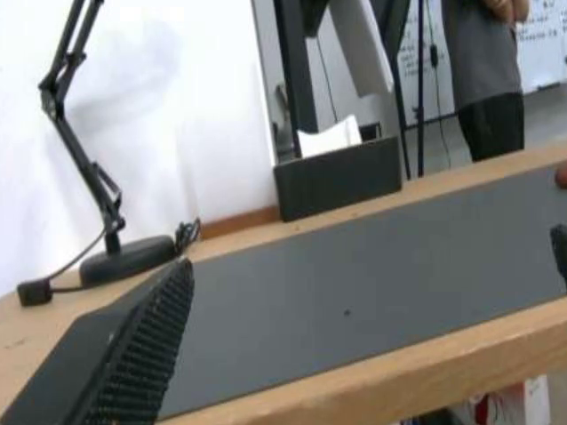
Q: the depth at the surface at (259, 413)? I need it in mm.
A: 251 mm.
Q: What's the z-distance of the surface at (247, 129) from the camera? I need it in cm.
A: 87.0 cm.
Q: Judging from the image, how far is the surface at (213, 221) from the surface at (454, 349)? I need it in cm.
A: 69.3 cm.
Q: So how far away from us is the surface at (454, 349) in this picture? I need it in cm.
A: 24.2 cm.
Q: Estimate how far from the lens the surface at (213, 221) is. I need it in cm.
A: 89.2 cm.
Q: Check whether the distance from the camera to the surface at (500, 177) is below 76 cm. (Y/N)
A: Y.
